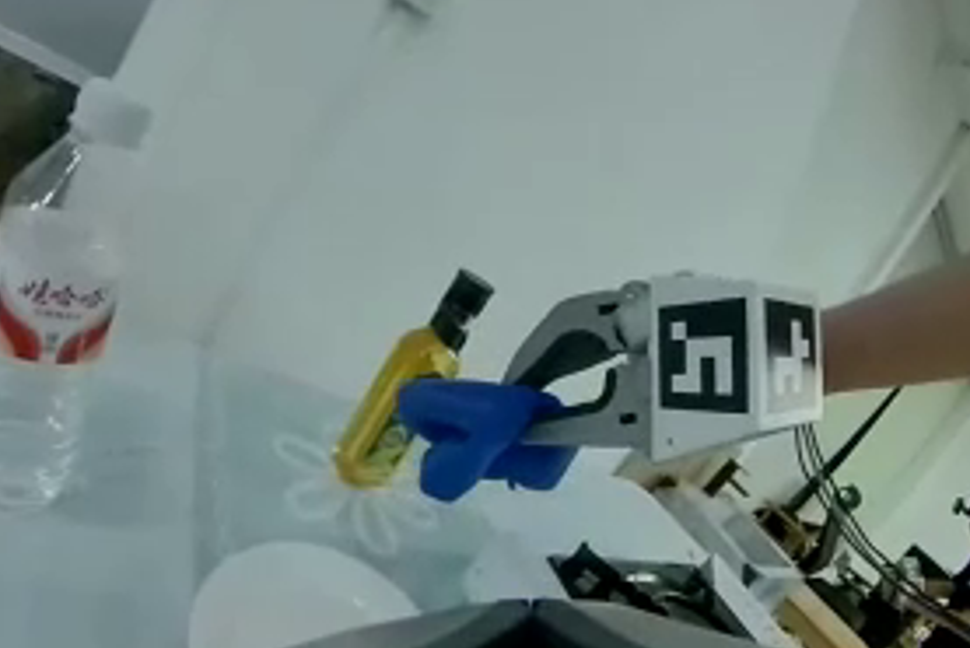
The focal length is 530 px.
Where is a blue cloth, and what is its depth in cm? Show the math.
Pixel: (474, 422)
Opposite edges: (485, 383), (485, 478)
Size in the image = 478 − 383 = 95 px
Real size ≈ 5.9 cm
Depth = focal length × real size / size in the image = 530 × 5.9 / 95 = 32.9 cm
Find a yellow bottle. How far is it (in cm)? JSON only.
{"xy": [372, 446], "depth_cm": 42.1}
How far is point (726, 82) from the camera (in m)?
1.183
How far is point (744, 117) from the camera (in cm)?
126.2
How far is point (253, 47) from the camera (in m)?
0.757
